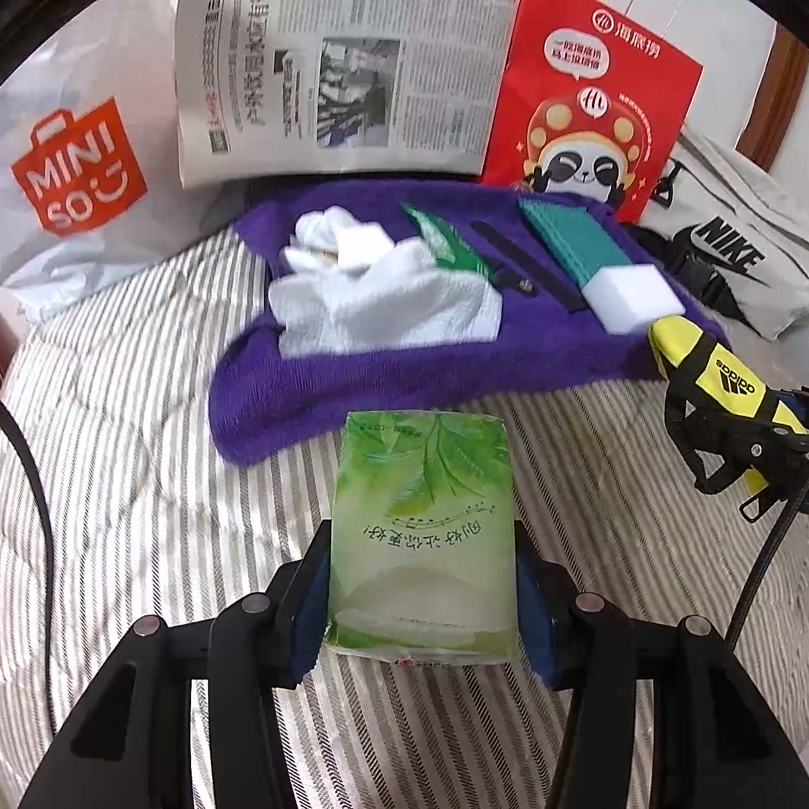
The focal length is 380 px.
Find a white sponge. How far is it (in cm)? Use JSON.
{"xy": [626, 299], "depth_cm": 23.0}
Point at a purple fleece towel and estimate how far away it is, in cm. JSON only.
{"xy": [270, 402], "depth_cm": 15.6}
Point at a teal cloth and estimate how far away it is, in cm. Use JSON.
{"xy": [570, 234], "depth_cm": 28.7}
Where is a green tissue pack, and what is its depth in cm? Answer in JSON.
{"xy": [422, 529], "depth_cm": 10.0}
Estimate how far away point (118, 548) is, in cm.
13.2
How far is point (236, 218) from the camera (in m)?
0.282
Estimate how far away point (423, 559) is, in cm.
9.6
